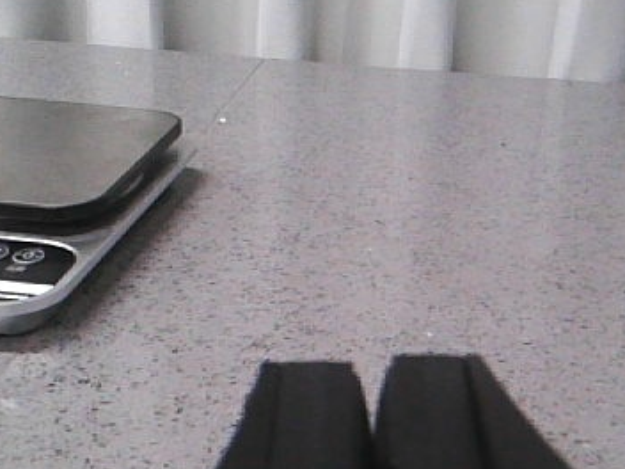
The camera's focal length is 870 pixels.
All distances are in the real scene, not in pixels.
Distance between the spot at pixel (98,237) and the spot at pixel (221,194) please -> About 11.7 cm.
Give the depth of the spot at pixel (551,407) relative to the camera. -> About 30.4 cm.
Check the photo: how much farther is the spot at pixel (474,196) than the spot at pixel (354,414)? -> About 39.1 cm.
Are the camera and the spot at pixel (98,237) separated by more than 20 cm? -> Yes.
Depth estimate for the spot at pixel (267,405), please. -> About 9.9 cm.
